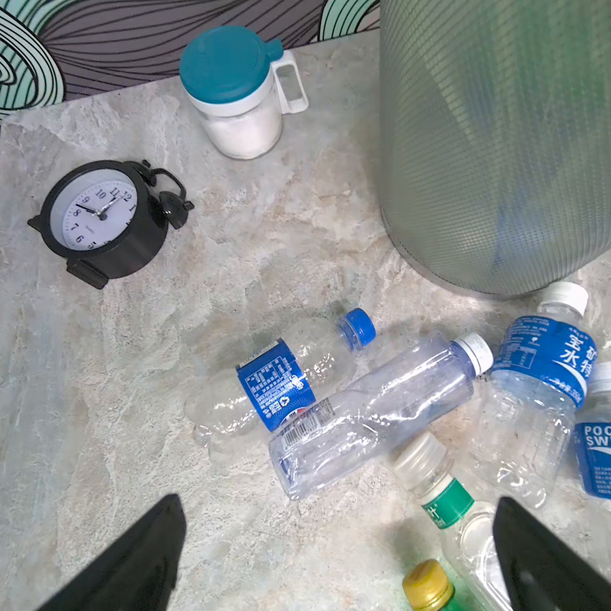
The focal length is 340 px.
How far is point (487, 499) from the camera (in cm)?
23.2
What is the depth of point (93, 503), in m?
0.288
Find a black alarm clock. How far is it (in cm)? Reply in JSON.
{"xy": [105, 219], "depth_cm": 33.8}
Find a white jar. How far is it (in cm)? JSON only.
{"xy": [227, 71], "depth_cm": 31.2}
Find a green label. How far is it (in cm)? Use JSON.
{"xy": [448, 507], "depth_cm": 23.4}
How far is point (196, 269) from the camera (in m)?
0.347
